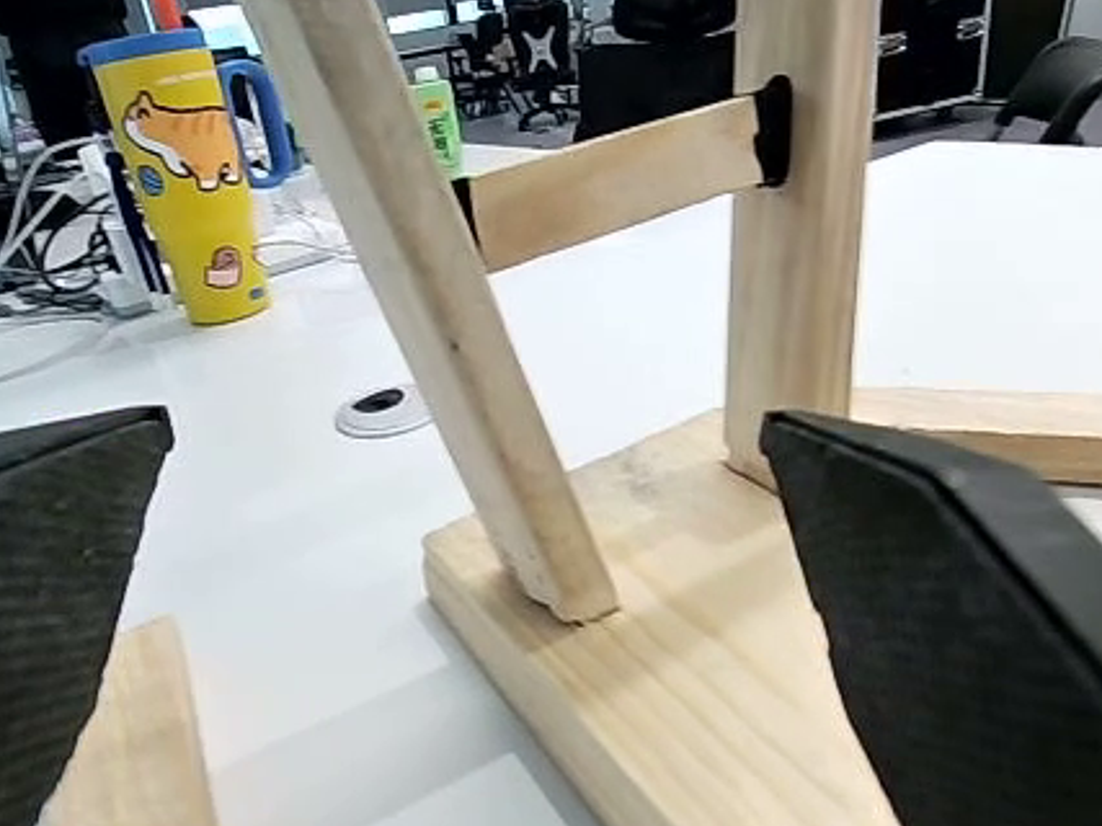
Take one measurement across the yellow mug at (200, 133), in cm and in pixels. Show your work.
Physical size ≈ 20.6 cm
Endpoints: (162, 34), (267, 303)
Apparent size = √((267 - 162)² + (303 - 34)²) = 289 px
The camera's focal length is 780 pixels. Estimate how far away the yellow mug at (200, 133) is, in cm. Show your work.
Depth = focal length · physical size / apparent size = 780 · 20.6 / 289 = 55.6 cm
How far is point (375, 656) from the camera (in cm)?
24.4
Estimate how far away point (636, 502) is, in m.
0.259
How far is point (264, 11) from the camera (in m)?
0.160
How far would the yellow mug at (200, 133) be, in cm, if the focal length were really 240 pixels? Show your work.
Depth = focal length · physical size / apparent size = 240 · 20.6 / 289 = 17.1 cm
